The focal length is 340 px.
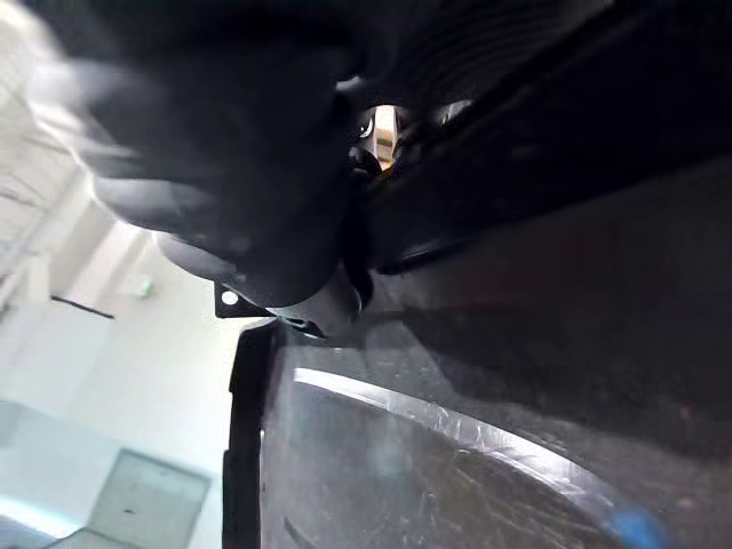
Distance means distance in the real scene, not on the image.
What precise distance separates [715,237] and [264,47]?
8.0 cm

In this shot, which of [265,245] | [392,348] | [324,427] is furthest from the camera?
[324,427]

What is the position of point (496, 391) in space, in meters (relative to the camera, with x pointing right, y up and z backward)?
(0.036, -0.027, -0.089)

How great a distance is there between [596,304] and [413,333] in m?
0.05

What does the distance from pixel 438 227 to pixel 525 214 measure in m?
0.02

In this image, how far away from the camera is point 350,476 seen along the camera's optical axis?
0.432 ft

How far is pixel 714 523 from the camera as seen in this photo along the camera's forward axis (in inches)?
2.42

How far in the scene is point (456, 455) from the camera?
0.10 metres

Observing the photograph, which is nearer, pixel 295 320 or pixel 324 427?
pixel 295 320

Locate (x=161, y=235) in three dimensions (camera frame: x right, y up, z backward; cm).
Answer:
(-3.4, 0.9, -6.0)

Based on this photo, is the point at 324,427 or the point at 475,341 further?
the point at 324,427

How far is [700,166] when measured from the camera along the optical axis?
2.18 inches

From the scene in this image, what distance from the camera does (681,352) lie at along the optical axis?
0.209ft

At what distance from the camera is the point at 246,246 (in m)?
0.06

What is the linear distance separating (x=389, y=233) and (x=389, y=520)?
98mm

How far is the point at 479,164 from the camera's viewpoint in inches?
2.62

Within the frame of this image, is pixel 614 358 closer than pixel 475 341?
Yes

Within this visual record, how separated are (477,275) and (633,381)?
0.04 meters

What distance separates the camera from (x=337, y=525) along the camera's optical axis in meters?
0.14

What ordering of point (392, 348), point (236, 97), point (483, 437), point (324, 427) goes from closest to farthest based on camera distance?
point (236, 97) → point (483, 437) → point (392, 348) → point (324, 427)

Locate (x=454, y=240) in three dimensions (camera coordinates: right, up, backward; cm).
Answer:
(2.3, 1.0, -8.1)

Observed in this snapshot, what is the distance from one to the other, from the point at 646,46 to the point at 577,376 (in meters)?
0.06

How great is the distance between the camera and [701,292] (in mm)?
61
